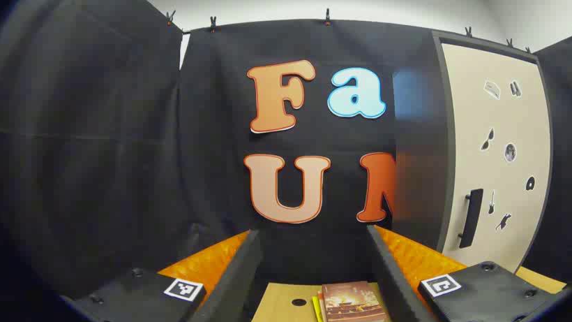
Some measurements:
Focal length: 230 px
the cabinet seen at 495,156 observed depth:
29.5 centimetres.
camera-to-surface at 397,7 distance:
106.6 centimetres.
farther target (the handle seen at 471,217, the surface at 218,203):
The surface at 218,203.
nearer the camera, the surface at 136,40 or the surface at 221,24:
The surface at 136,40.
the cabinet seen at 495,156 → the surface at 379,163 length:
52.0 centimetres.
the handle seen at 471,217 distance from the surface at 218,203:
91.3 centimetres.
